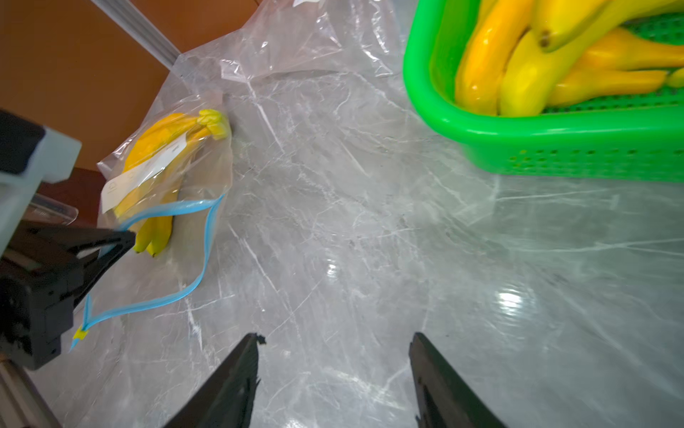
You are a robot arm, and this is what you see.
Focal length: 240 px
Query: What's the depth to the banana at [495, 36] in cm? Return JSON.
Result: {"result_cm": 17.2}
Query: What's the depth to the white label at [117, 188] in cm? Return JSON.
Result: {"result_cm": 33.7}
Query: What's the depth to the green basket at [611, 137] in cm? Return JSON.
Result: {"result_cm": 9.4}
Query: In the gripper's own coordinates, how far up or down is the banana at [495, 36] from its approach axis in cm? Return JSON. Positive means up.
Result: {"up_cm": 11.4}
